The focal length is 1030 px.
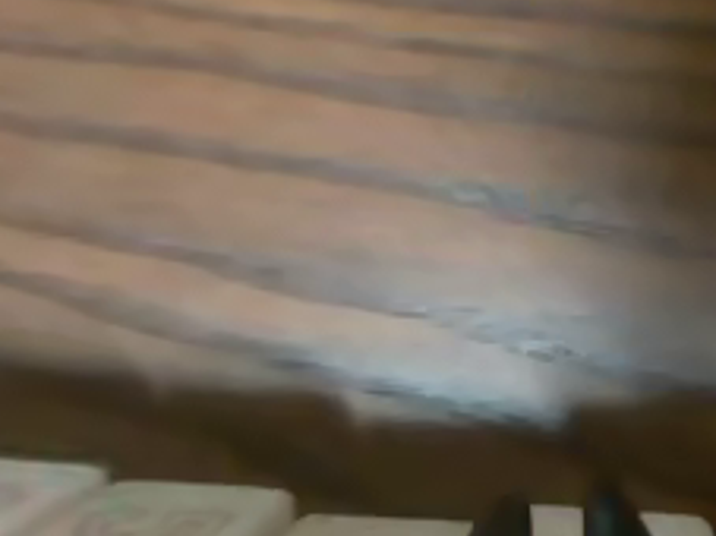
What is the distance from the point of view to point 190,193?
0.513ft

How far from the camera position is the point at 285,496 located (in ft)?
0.517

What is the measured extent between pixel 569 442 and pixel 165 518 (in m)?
0.057

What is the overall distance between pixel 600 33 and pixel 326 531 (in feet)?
0.260

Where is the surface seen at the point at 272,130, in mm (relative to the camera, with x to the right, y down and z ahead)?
(-12, -20, 150)

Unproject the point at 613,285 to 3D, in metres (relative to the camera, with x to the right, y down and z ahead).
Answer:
(0.035, 0.002, 0.137)

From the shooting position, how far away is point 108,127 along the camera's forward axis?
16.0cm

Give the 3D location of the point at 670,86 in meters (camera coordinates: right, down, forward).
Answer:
(0.041, -0.024, 0.130)

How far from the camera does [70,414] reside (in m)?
0.169

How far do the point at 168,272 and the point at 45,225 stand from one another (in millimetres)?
22

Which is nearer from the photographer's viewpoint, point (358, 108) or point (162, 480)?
point (358, 108)

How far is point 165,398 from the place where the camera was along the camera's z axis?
0.535ft

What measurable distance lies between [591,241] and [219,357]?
59 mm

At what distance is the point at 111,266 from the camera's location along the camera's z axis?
16.3cm

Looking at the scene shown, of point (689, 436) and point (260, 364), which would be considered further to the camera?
point (260, 364)

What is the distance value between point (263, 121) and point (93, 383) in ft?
0.162

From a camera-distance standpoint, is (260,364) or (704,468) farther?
(260,364)

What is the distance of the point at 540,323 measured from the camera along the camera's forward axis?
0.462 feet

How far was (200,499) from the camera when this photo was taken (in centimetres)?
15.7

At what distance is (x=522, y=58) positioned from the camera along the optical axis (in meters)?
0.136

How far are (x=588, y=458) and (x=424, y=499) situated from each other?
0.025 meters
